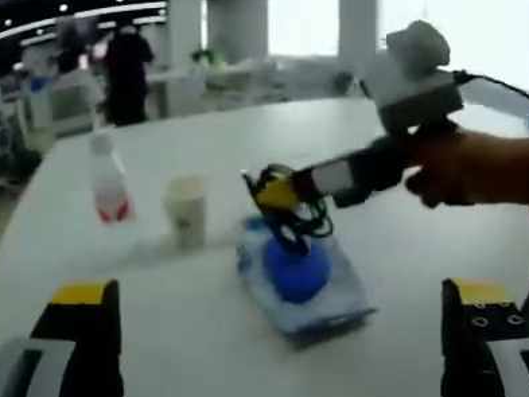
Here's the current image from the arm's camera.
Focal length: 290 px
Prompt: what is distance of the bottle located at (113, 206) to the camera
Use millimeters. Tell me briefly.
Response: Depth: 310 mm.

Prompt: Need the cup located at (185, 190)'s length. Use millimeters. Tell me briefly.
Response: Best guess, 103 mm.

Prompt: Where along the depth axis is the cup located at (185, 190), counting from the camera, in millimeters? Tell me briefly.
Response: 392 mm or so.

